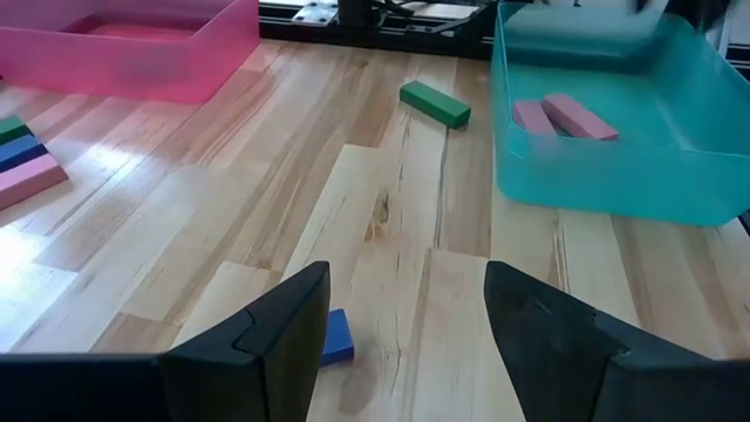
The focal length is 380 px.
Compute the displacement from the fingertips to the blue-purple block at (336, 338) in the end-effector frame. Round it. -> Left 3 cm, down 8 cm, forward 8 cm
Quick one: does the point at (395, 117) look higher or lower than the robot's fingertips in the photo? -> Higher
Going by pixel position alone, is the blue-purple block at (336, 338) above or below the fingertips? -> Below
